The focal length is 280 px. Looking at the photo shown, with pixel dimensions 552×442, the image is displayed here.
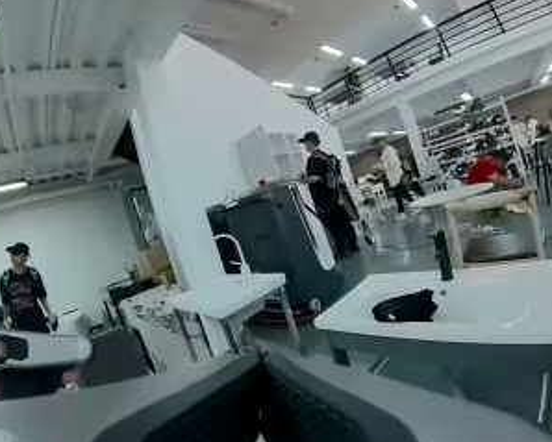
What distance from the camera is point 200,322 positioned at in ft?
7.32

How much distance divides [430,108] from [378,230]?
145.07 inches

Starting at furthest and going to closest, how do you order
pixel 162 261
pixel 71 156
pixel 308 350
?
pixel 71 156, pixel 162 261, pixel 308 350

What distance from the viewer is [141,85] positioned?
6.357 ft

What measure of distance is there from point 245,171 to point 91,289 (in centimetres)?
328.2

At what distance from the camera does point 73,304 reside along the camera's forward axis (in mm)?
3865

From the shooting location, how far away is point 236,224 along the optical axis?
86.42 inches

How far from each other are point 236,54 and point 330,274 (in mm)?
7122

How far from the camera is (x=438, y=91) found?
533.0 centimetres

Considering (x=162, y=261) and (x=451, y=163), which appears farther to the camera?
(x=451, y=163)

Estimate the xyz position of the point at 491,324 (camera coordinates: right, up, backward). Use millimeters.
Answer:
(512, -245, -557)

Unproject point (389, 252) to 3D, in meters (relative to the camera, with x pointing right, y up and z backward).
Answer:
(1.290, -0.356, -3.067)

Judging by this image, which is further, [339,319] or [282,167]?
[282,167]

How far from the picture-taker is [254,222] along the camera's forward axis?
2.10 metres

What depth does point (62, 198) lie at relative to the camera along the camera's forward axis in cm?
400.6

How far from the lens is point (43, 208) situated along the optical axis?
3.78 m

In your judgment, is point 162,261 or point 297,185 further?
point 162,261

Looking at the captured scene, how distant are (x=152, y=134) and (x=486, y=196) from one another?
210.5 cm

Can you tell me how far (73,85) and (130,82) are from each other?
0.52 m

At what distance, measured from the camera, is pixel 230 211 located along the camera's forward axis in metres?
2.21

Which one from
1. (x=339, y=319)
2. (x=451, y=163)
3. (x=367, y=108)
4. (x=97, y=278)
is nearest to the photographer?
(x=339, y=319)

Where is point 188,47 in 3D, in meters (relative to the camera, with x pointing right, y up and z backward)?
(-1.149, 2.320, -3.276)

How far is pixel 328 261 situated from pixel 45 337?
7.316ft
